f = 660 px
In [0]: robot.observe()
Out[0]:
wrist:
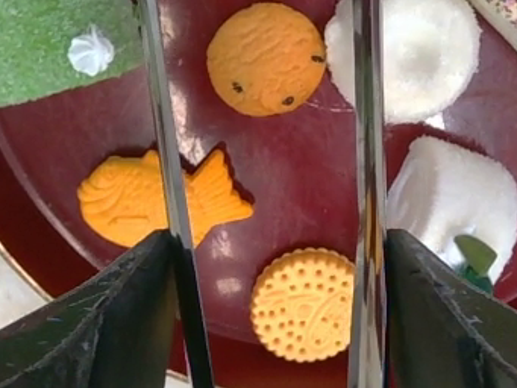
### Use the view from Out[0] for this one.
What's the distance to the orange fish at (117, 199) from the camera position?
24.5 cm

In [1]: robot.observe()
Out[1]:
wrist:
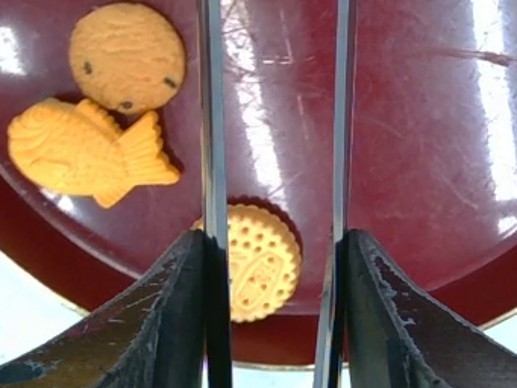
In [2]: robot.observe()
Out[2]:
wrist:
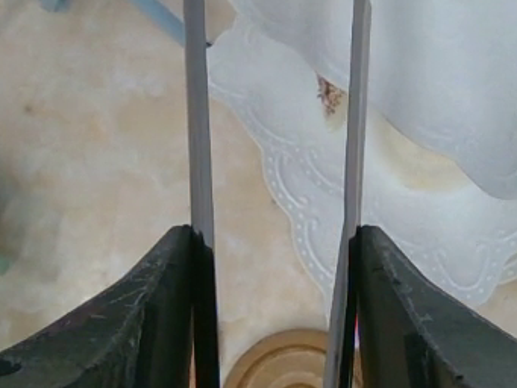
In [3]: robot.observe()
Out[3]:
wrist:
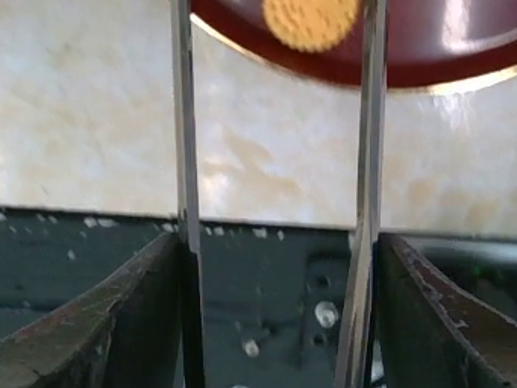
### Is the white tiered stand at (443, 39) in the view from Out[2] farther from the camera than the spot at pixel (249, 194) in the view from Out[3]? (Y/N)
N

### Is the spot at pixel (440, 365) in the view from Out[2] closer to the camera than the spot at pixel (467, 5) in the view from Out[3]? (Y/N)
Y

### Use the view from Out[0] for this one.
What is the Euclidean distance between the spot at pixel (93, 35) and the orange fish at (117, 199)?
7.0 cm

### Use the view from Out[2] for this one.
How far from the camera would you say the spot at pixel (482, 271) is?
30.7 cm

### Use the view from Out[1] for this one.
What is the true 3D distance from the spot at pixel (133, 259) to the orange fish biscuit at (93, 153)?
5.2 cm

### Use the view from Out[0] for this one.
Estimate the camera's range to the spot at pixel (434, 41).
21.5 cm

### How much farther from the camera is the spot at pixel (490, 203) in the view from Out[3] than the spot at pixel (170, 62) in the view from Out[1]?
12.5 cm

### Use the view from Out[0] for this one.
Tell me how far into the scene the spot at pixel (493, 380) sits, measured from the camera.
7.3 cm

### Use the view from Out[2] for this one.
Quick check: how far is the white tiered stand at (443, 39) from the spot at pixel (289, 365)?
28.6 cm

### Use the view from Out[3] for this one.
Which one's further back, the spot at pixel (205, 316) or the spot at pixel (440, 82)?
the spot at pixel (205, 316)

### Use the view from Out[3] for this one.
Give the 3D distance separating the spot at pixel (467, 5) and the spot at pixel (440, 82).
4.3 cm

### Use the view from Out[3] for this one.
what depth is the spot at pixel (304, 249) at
38.6 cm

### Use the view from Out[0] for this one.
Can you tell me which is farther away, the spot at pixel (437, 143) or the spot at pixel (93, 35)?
the spot at pixel (437, 143)

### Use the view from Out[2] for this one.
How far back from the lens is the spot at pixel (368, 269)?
12.1 cm

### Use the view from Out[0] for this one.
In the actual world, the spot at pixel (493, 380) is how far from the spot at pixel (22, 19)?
17.0 cm

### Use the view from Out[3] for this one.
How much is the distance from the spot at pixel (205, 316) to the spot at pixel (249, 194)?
8.3 cm

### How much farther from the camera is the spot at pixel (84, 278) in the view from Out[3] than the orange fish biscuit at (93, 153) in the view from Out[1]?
15.8 cm

